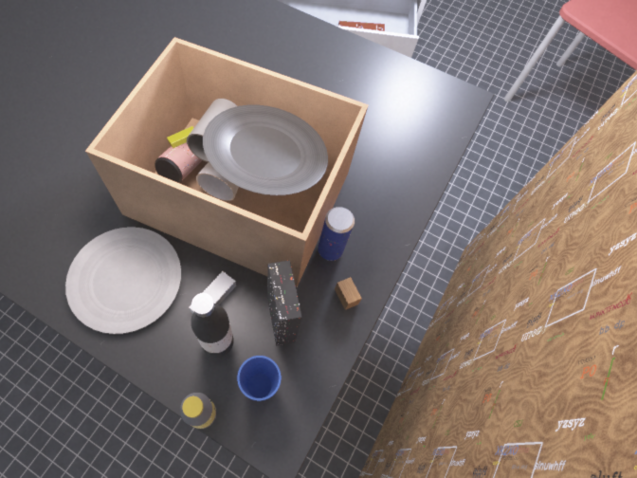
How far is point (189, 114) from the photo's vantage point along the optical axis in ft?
3.340

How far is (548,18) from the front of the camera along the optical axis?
242.2 centimetres

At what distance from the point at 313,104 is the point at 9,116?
0.728m

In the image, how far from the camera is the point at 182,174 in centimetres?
88.8

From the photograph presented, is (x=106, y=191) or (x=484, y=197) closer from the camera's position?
(x=106, y=191)

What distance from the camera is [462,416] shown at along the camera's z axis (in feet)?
2.819

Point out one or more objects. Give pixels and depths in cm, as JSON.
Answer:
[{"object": "bottle", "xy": [198, 411], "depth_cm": 66.0}, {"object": "can", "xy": [336, 233], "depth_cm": 81.2}, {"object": "plate", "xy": [264, 150], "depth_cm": 81.5}]

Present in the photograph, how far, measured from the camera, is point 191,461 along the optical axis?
134.5 cm

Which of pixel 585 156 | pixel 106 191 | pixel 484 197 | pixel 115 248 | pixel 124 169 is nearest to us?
pixel 124 169

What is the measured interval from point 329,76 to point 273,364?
0.752 metres

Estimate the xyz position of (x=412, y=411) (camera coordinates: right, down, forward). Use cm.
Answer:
(24.4, 45.2, 120.9)

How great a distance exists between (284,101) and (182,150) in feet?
0.757

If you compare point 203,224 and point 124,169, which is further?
point 203,224

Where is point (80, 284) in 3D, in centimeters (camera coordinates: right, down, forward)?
(-46.2, 8.7, 82.9)

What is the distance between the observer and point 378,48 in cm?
120.7

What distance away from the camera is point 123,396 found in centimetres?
139.8

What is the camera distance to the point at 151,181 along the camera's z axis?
72.3 cm

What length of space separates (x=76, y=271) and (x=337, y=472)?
100.2 centimetres
